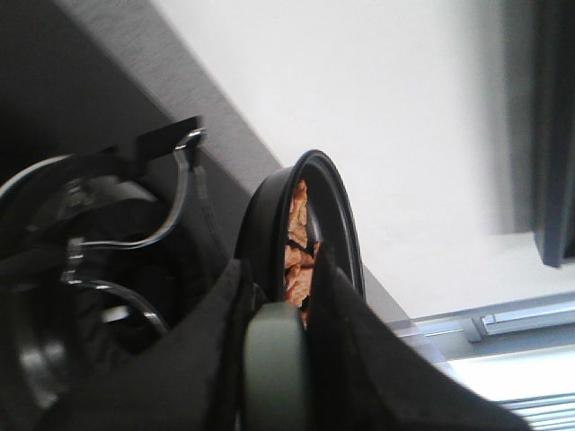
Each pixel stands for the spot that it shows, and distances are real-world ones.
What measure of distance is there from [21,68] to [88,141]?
54mm

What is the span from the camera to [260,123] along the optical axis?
53.1 centimetres

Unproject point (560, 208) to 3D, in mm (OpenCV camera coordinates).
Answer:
(367, 18, 600)

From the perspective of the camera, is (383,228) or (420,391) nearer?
(420,391)

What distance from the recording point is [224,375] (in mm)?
73

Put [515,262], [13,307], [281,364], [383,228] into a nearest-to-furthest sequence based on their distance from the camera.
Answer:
1. [281,364]
2. [13,307]
3. [383,228]
4. [515,262]

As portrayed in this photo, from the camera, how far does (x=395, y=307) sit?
1066 millimetres

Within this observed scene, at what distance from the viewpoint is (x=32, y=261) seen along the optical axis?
6.24 inches

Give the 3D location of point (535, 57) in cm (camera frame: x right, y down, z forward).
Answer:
(25.0, -14.0, 45.0)

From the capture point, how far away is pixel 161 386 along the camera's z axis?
61mm

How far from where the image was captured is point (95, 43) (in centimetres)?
30.9

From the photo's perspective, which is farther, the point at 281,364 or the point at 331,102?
the point at 331,102

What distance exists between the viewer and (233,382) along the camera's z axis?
0.082m

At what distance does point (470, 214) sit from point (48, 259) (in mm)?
687

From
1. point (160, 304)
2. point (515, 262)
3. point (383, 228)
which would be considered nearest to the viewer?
point (160, 304)

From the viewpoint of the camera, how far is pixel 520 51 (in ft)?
1.458

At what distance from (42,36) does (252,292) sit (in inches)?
9.36

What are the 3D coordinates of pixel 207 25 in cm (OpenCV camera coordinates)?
(-7.6, -16.0, 41.5)

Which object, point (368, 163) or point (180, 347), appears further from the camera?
point (368, 163)

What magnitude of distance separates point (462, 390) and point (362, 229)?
71.0 centimetres

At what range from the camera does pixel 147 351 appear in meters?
0.073

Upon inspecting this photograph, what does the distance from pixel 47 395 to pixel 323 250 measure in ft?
0.516

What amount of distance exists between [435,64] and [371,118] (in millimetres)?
96
